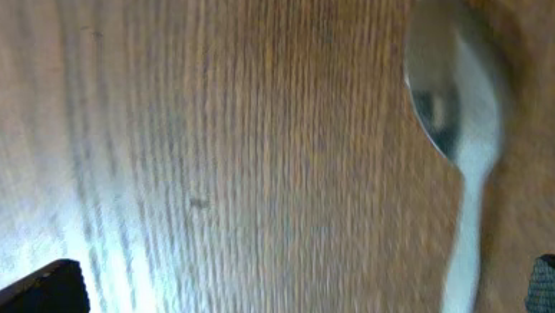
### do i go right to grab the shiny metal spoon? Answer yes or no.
Yes.

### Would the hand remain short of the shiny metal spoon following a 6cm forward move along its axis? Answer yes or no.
No.

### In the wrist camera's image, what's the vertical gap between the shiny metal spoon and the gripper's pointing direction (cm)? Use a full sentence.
To line the gripper up with the shiny metal spoon in its own frame, it must move 3.3cm up.

